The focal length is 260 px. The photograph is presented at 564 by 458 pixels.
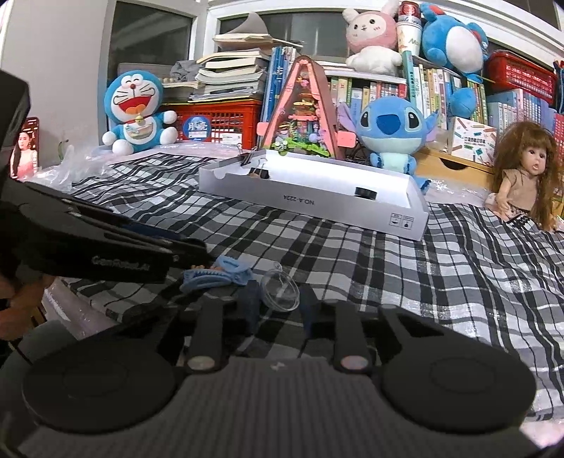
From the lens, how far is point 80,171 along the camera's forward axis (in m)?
0.384

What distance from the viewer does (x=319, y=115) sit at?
0.505 m

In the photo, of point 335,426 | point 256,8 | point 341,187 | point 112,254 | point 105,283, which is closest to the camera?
point 335,426

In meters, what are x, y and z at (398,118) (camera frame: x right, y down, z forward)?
(0.223, -0.196, 0.423)

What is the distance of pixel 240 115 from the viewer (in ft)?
2.096

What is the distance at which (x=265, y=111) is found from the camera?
636 mm

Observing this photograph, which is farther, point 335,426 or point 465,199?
point 465,199

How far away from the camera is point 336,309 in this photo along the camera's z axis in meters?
0.089

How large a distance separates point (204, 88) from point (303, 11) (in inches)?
18.53

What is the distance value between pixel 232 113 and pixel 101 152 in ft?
1.254

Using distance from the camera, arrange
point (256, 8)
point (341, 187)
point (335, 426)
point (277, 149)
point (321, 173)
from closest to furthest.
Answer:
point (335, 426), point (341, 187), point (321, 173), point (277, 149), point (256, 8)

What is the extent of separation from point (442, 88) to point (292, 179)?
1.553 feet

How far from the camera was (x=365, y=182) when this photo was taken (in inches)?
18.08

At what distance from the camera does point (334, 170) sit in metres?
0.490

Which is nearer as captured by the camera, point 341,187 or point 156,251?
point 156,251

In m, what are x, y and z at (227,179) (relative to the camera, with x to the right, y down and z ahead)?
(-0.065, -0.058, 0.330)

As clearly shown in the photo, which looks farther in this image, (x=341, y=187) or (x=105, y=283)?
(x=341, y=187)

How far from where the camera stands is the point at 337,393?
46mm

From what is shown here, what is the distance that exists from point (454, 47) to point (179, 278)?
2.429ft

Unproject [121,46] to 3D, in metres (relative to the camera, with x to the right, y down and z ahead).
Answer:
(-0.477, -0.540, 0.554)

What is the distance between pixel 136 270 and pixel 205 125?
0.666m

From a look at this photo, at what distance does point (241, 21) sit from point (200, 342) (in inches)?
42.56

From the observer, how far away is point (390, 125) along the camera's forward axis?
436 millimetres
